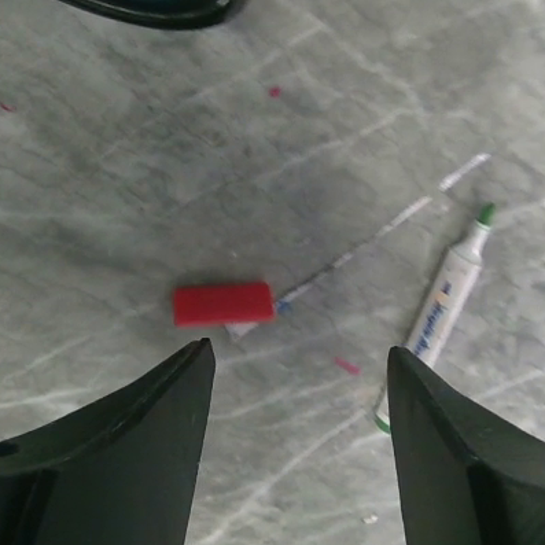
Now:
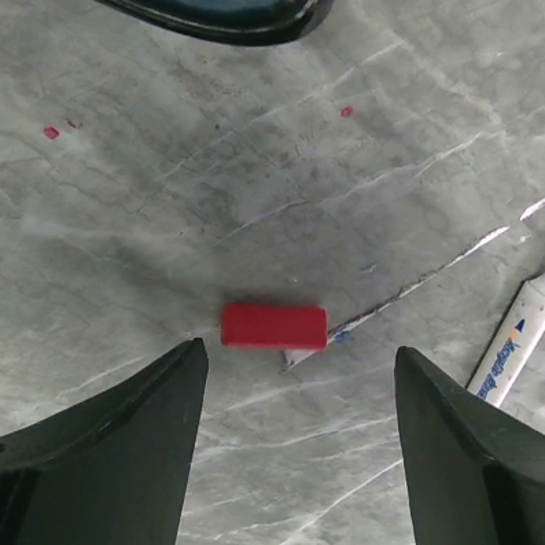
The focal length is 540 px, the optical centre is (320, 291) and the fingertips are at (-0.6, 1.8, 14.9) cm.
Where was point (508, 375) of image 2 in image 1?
[438, 336]
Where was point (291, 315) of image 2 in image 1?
[238, 291]
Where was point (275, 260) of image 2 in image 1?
[214, 235]
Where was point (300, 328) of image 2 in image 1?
[247, 304]
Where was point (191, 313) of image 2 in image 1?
[134, 291]
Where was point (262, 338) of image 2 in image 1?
[212, 315]
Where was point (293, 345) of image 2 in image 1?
[241, 320]
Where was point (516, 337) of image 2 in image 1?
[444, 300]
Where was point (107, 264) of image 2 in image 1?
[48, 245]
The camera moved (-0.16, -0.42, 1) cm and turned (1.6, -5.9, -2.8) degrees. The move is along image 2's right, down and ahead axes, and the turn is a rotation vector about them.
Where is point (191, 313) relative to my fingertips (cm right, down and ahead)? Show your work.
Same point in image 1: (134, 291)
Lens distortion: small
Corrected for the turn = (134, 291) rotated by (-1.6, 5.9, 2.8) degrees = (194, 298)
Disparity in y = 298 - 313 = -15 px
Pixels from centre = 298 - 291 = 7 px
Depth = (focal length * move down - pixels from centre * move ahead) / disparity = (540 * (-0.42) - 7 * 1) / (-15) = (-226.8 - 7) / (-15) = -233.8 / (-15) = 15.6 cm
Right of the camera = (x - centre x) * depth / focal length = (191 - 320) * 15.6 / 540 = -3.7 cm
Down from the camera = (y - centre y) * depth / focal length = (313 - 291) * 15.6 / 540 = 0.6 cm
Offset = (right, down, depth) - fingertips = (-3.7, 0.6, 15.6) - (-0.6, 1.8, 14.9) = (-3.1, -1.2, 0.7) cm
If I closed now, would that point be between the fingertips? maybe
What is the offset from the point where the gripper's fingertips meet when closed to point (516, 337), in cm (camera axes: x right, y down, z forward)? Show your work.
Same point in image 1: (444, 300)
Lens distortion: small
Corrected for the turn = (444, 300) rotated by (-1.6, 5.9, 2.8) degrees = (503, 323)
Disparity in y = 323 - 337 = -14 px
Pixels from centre = 323 - 291 = 32 px
Depth = (focal length * move down - pixels from centre * move ahead) / disparity = (540 * (-0.42) - 32 * 1) / (-14) = (-226.8 - 32) / (-14) = -258.8 / (-14) = 18.5 cm
Right of the camera = (x - centre x) * depth / focal length = (516 - 320) * 18.5 / 540 = 6.7 cm
Down from the camera = (y - centre y) * depth / focal length = (337 - 291) * 18.5 / 540 = 1.6 cm
Offset = (right, down, depth) - fingertips = (6.7, 1.6, 18.5) - (-0.6, 1.8, 14.9) = (7.3, -0.2, 3.6) cm
If I closed now, would that point be between the fingertips? no
